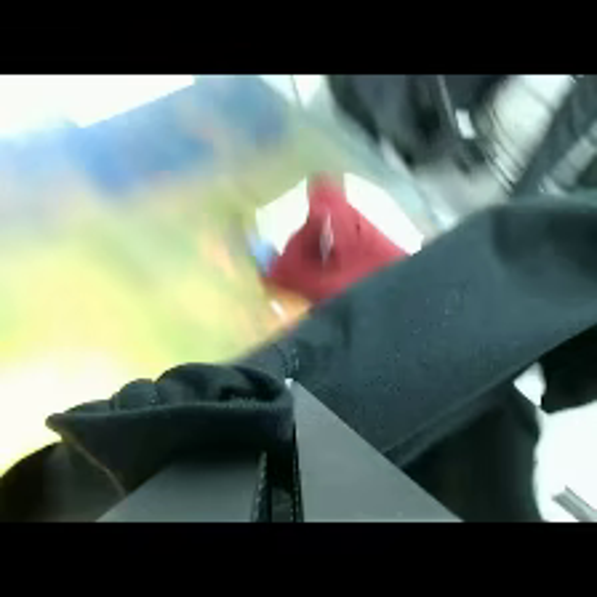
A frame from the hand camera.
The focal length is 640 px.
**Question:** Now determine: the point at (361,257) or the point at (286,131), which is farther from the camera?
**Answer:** the point at (286,131)

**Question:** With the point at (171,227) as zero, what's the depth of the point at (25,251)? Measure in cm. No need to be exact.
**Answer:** -12 centimeters

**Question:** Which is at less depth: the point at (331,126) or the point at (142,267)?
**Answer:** the point at (142,267)

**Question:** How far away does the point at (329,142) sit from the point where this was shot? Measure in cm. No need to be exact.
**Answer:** 122 centimeters

